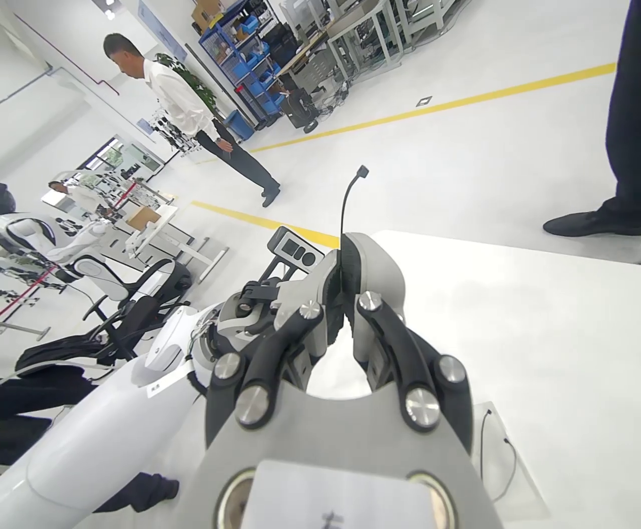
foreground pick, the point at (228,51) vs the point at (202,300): the point at (202,300)
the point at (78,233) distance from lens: 1.84 meters
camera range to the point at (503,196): 1.21 meters
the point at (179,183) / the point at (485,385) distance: 6.84 meters
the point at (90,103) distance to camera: 4.50 meters
